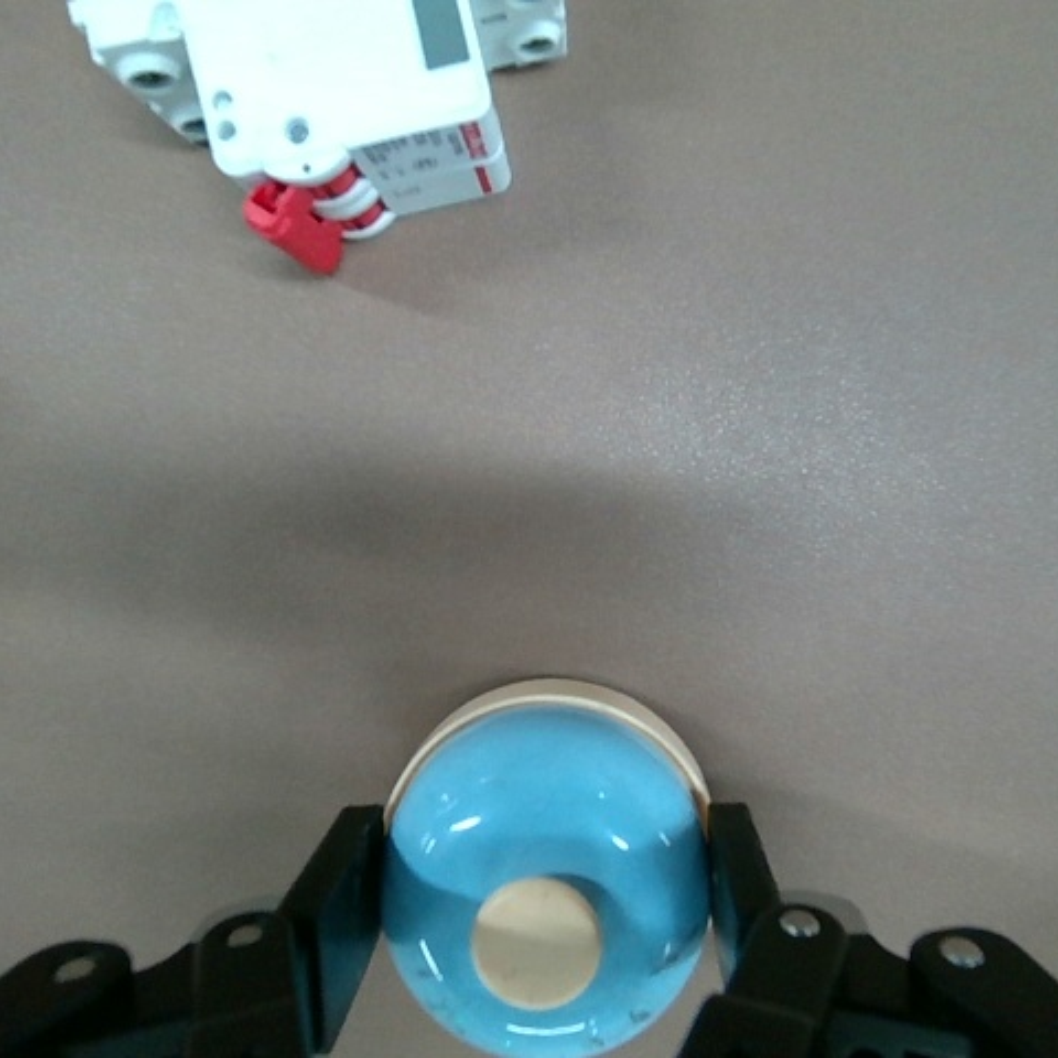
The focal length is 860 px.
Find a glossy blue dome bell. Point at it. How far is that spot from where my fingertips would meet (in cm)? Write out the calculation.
Where the fingertips would meet: at (544, 843), depth ≈ 16.4 cm
Glossy blue dome bell: at (545, 873), depth ≈ 13.0 cm
Ahead = object depth − fingertip depth = 13.0 − 16.4 = -3.4 cm
Right of the fingertips ≈ 0.2 cm
Down from the fingertips ≈ -0.8 cm
Straight-line distance = √(ahead² + right² + down²) = √((-3.4)² + 0.2² + (-0.8)²) = 3.5 cm
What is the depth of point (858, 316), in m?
0.166
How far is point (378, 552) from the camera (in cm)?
16.8
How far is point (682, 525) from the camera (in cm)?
16.8
